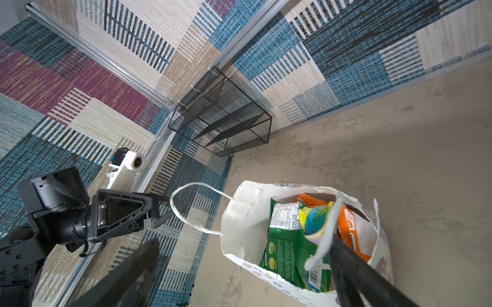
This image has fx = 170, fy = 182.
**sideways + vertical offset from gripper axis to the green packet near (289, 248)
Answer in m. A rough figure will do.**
Move 0.08 meters right and 0.19 meters down.

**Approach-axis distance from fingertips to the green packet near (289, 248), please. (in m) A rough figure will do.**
0.13 meters more.

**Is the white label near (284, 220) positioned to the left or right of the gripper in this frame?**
Right, as far as I can tell.

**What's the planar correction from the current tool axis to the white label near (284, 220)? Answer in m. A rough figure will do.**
Go 0.08 meters right and 0.16 meters down.

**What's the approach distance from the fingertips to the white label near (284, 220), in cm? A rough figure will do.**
About 17 centimeters, forward only.

